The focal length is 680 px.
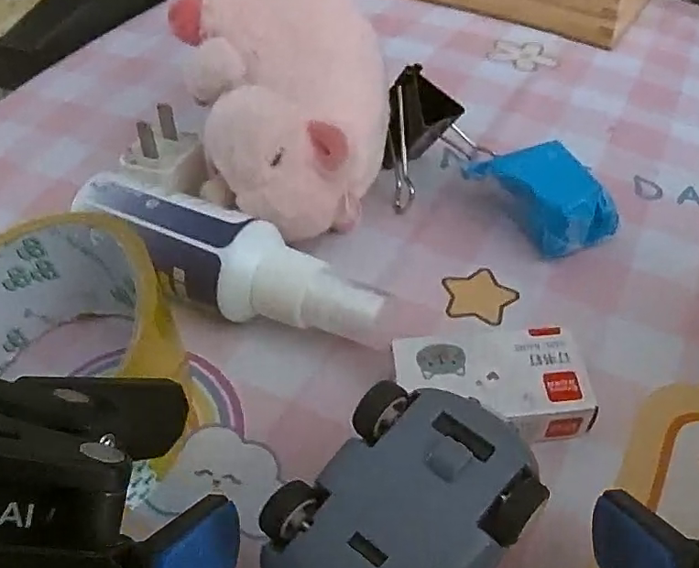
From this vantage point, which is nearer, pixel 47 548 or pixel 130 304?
pixel 47 548

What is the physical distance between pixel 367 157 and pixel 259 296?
6.1 centimetres

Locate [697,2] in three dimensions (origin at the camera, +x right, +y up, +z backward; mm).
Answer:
(264, 227, -452)

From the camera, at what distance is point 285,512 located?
131mm

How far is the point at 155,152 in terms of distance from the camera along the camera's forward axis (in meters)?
0.242

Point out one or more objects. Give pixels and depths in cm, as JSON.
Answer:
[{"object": "spray bottle", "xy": [234, 256], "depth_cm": 19.9}, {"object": "upturned toy car", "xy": [409, 536], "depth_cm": 12.3}]

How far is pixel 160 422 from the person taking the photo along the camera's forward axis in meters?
0.151

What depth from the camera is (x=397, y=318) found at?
0.220 meters

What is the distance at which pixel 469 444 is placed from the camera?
12.7 cm

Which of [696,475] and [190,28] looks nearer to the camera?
[696,475]

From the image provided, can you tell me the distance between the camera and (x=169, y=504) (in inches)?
6.91

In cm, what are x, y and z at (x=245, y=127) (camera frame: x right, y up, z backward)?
(-3.4, 5.1, -21.6)

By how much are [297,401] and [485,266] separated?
0.083m

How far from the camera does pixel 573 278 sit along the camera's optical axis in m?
0.230

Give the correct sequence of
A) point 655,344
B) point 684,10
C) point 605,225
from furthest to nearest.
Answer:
point 684,10 → point 605,225 → point 655,344

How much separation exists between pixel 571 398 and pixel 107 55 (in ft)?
1.076

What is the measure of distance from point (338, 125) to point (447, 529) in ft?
0.456

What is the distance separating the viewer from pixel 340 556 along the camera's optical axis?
124 millimetres
